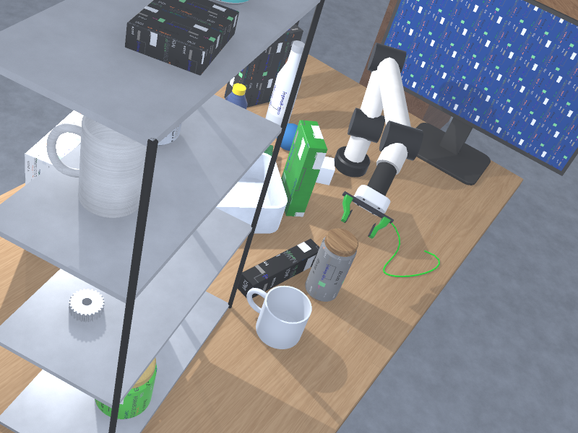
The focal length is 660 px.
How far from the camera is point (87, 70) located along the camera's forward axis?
22.82 inches

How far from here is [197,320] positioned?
3.860 feet

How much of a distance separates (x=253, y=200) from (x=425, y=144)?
0.577 metres

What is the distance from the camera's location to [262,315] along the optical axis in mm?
1168

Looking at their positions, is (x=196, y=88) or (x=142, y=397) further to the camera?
(x=142, y=397)

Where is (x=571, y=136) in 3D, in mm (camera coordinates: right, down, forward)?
(675, -193, 1586)

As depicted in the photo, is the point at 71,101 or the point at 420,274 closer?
the point at 71,101

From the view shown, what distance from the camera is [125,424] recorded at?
100.4 cm

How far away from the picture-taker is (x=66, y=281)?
916mm

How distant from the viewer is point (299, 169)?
1.374 m

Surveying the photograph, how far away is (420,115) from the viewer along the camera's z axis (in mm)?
2631

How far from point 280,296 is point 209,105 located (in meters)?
0.416

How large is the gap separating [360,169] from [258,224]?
0.352 m

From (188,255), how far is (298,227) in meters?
0.459

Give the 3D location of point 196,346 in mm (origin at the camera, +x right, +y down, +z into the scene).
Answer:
(-158, 224, 1137)

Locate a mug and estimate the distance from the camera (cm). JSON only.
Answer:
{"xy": [103, 167], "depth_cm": 69.2}

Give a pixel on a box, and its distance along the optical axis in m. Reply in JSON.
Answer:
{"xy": [303, 167], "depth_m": 1.355}

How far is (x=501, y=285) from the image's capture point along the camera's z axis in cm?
239.7

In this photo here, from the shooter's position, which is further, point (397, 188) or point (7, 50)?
point (397, 188)
